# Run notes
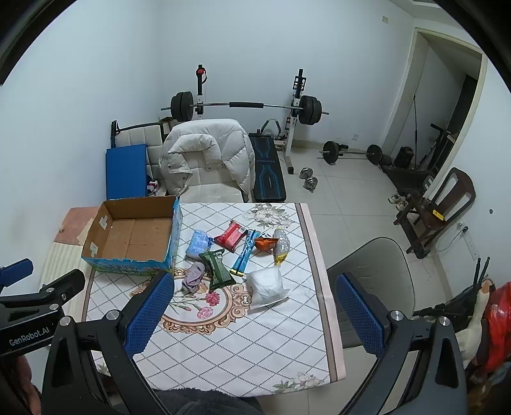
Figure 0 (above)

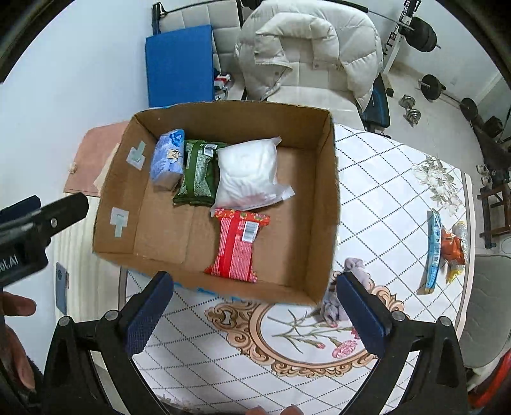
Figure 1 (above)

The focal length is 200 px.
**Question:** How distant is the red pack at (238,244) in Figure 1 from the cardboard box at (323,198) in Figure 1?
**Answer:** It comes to 13.4cm.

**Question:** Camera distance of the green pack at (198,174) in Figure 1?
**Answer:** 29.5cm from the camera.

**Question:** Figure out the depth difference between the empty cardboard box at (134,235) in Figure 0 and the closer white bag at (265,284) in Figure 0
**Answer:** Approximately 11.6cm.

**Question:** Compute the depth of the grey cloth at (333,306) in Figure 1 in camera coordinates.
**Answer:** The camera is 25.6cm from the grey cloth at (333,306) in Figure 1.

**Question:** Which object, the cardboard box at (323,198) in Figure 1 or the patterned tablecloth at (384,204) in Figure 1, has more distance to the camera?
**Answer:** Farther: the patterned tablecloth

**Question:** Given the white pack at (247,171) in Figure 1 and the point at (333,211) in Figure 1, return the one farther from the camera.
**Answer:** The more distant is the white pack at (247,171) in Figure 1.

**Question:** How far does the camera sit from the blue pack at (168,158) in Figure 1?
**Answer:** 28.8cm from the camera.

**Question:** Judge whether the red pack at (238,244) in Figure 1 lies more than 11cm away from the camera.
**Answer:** yes

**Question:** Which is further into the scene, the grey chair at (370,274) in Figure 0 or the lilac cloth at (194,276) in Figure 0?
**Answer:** The grey chair is further away.

